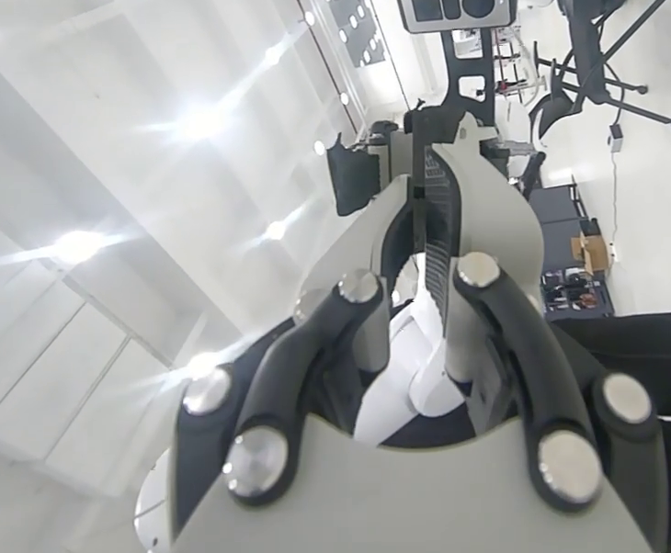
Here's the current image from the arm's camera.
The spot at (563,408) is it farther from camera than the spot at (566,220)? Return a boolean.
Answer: False
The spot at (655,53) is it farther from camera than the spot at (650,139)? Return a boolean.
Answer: False
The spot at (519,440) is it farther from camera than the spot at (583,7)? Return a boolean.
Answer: False
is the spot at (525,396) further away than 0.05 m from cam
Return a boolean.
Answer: True
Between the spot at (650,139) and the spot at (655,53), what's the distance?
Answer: ~0.57 m
